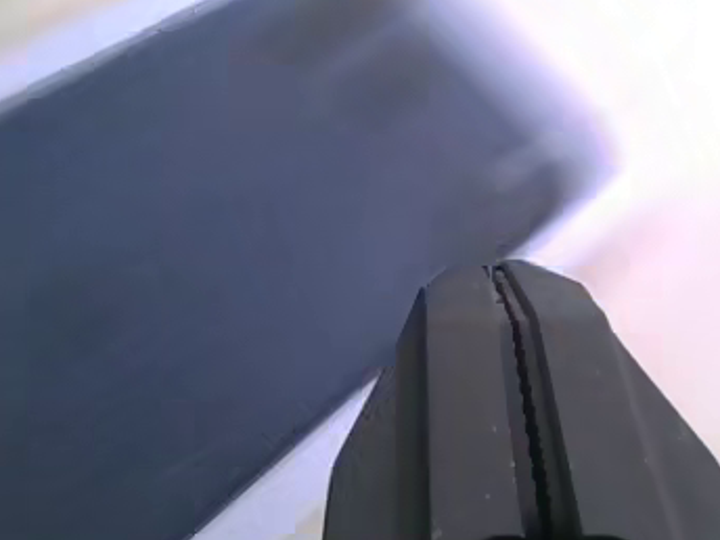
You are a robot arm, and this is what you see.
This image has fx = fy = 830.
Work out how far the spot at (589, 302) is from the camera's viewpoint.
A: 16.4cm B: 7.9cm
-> B
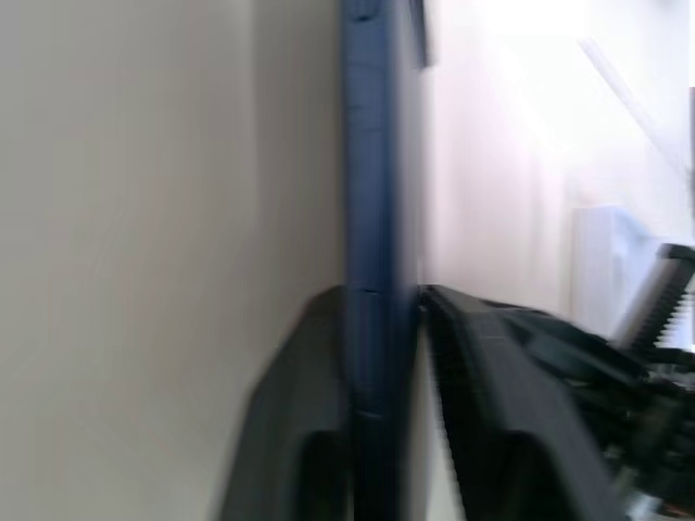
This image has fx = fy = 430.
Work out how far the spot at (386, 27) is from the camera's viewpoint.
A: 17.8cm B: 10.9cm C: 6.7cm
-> C
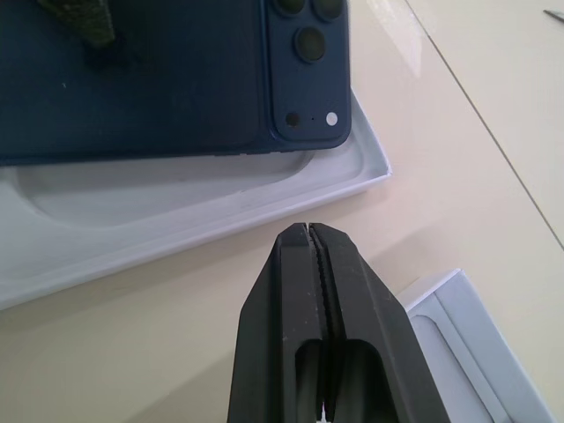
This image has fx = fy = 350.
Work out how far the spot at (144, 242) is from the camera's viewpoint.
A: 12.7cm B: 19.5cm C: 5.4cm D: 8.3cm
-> A
